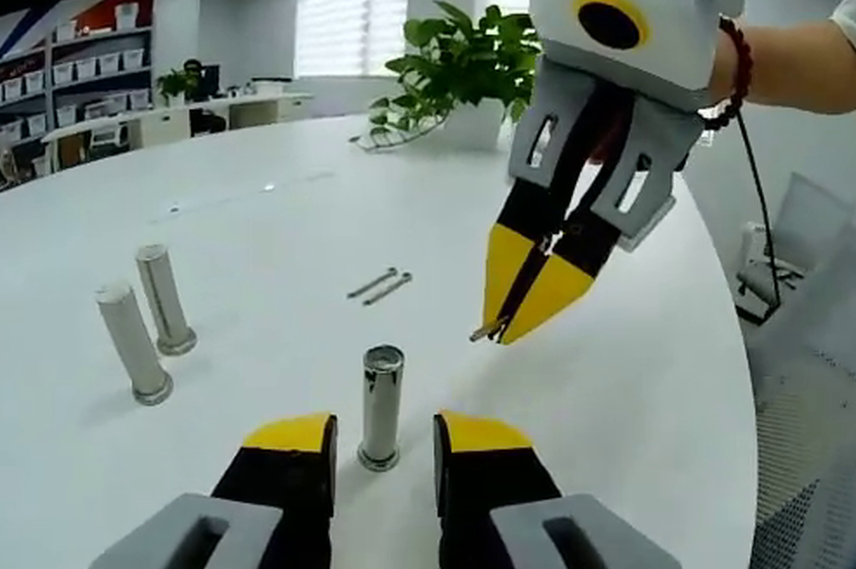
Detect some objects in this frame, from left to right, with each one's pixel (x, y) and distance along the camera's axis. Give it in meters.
1. white storage bin: [110, 61], 3.384 m
2. silver metal cylinder: [118, 307], 0.133 m
3. white storage bin: [125, 14], 3.218 m
4. white storage bin: [132, 59], 3.602 m
5. silver metal cylinder: [176, 337], 0.191 m
6. silver metal cylinder: [379, 448], 0.137 m
7. green potted plant: [462, 75], 0.709 m

